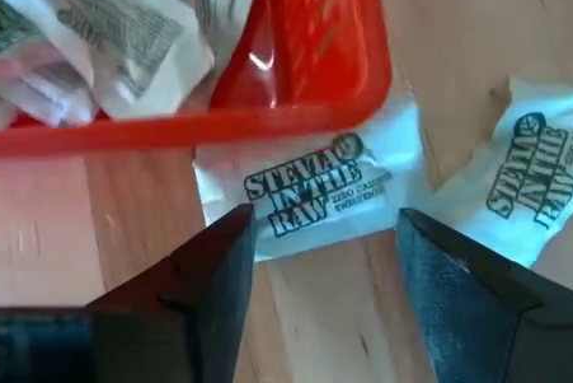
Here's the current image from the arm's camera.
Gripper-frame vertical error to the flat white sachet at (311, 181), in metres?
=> 0.013 up
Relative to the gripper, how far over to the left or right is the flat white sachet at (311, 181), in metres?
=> 0.006 to the left
